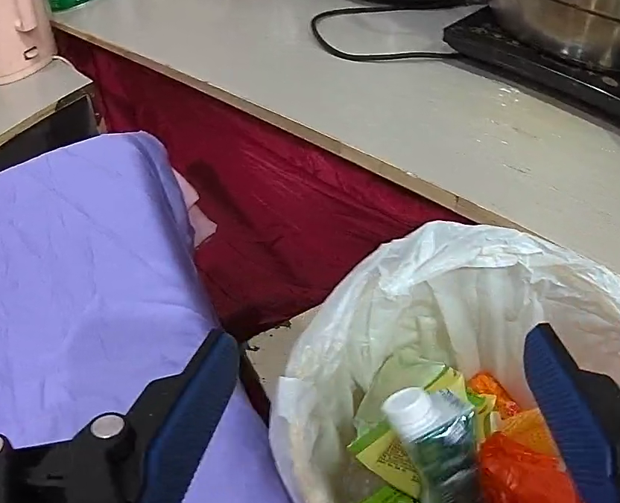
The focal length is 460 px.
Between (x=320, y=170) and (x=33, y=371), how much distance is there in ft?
1.19

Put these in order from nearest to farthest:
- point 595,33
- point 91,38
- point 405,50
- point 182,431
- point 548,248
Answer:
point 182,431, point 548,248, point 595,33, point 405,50, point 91,38

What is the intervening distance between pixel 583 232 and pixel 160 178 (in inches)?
16.02

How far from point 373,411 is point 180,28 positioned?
22.61 inches

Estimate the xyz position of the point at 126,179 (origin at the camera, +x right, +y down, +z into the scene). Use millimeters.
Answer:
(-184, -67, 427)

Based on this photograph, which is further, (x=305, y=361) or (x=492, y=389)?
(x=492, y=389)

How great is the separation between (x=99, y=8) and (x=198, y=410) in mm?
871

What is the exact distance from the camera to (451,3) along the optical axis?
0.63 metres

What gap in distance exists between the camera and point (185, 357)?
0.998ft

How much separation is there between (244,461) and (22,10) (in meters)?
0.75

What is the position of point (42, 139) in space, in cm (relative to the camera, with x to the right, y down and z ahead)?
(-42.8, -16.1, 61.8)

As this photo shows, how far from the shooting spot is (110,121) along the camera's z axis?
33.80 inches

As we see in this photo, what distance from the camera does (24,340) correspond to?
0.30 m

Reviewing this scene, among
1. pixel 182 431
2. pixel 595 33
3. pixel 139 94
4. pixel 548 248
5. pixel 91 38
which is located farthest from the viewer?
pixel 139 94

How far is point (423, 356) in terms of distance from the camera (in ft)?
1.23

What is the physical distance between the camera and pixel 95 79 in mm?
807

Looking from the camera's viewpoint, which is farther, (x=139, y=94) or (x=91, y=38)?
(x=139, y=94)

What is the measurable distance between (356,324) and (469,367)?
167mm

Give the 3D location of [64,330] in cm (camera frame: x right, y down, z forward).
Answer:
(-19.0, 6.3, 31.4)

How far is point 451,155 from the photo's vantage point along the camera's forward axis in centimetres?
37.5

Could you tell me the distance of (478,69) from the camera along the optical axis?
487 mm

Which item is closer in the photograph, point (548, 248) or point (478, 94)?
point (548, 248)

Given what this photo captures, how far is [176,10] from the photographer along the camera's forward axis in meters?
0.66
